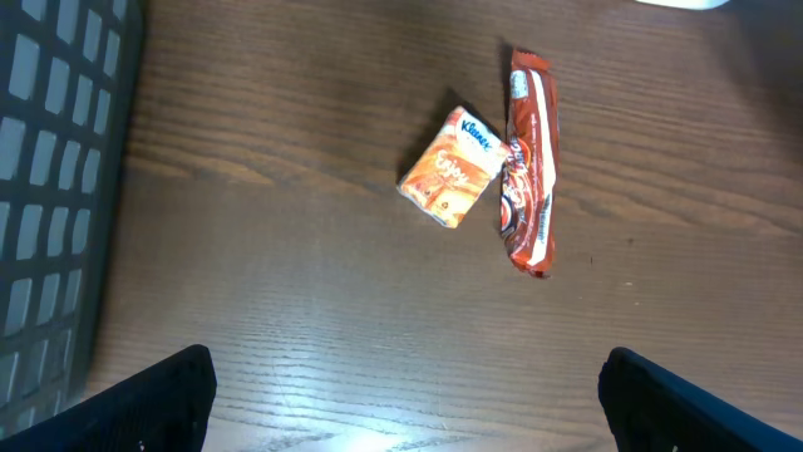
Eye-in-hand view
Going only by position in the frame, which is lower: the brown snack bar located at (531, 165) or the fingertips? The fingertips.
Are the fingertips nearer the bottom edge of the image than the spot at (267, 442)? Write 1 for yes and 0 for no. 0.
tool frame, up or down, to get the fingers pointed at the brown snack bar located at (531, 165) Down.
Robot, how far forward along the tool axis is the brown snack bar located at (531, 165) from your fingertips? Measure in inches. 8.8 in.
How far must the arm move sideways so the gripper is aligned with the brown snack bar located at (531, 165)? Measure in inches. 3.7 in to the right.
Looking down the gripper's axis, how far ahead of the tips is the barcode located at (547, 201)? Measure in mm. 210 mm.
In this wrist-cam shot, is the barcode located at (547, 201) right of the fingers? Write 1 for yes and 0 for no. 1
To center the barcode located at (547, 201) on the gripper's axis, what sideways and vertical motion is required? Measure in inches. 4.2 in to the right / 1.7 in down.
